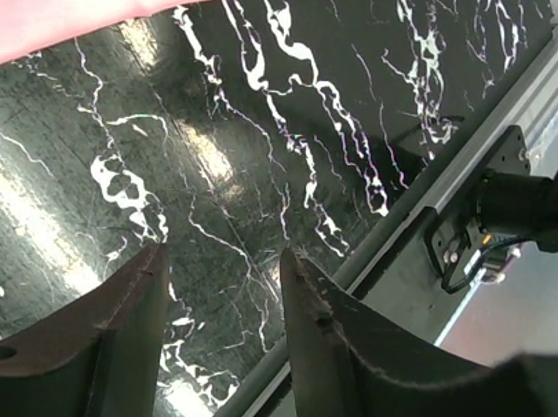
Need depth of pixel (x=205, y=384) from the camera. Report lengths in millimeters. 380 millimeters or so.
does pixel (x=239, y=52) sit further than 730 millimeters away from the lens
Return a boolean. False
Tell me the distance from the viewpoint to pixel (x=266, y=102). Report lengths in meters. Roughly 0.386 meters.
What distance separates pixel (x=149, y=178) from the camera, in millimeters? 330 millimeters from the camera.
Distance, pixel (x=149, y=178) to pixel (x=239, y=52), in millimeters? 108 millimeters or so.
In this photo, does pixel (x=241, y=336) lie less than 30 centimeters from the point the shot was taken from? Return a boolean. False
